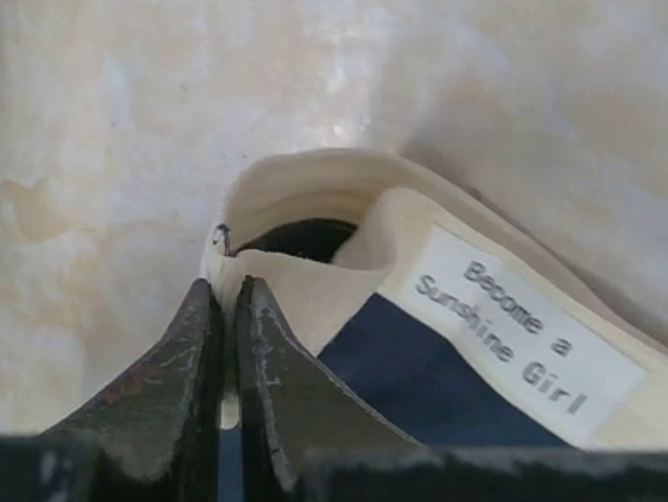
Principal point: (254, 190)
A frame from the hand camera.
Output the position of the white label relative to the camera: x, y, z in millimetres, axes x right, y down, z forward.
(75, 43, 197)

